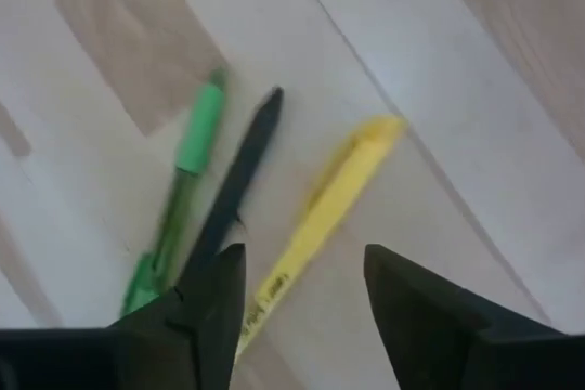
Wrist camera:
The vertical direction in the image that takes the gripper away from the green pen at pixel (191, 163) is down.
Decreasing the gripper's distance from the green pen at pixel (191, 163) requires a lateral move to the left.
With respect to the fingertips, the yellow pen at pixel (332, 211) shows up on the right side of the frame.
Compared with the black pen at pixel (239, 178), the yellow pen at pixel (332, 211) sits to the right in the photo.
